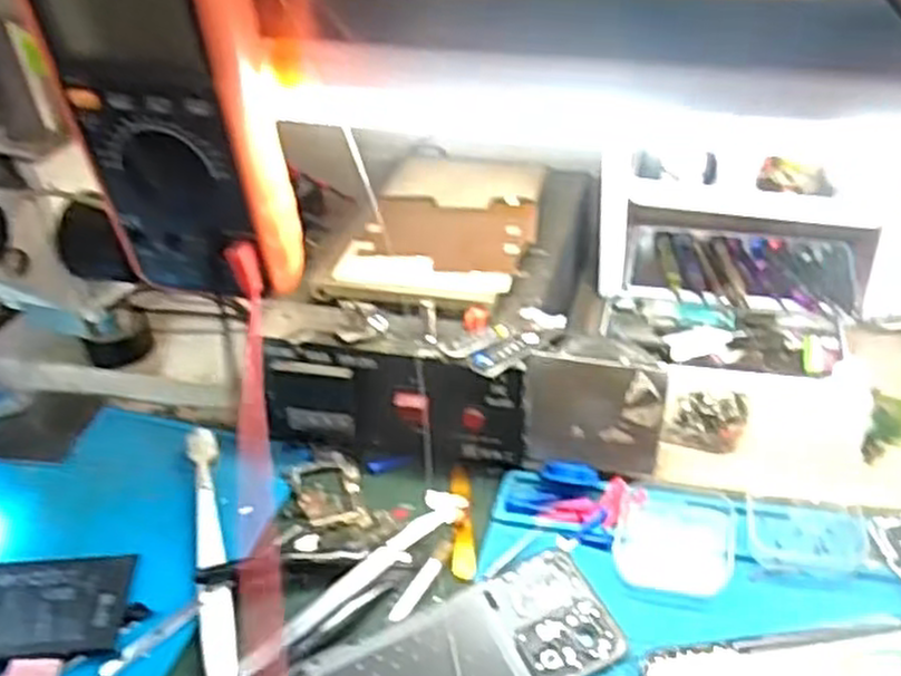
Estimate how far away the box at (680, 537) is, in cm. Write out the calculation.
Edge pixels: (611, 544), (735, 544)
True size ≈ 6.9 cm
Size in pixels = 735 - 611 = 124 px
Focal length ≈ 840 px
Depth = focal length · true size / size in pixels = 840 · 6.9 / 124 = 46.7 cm
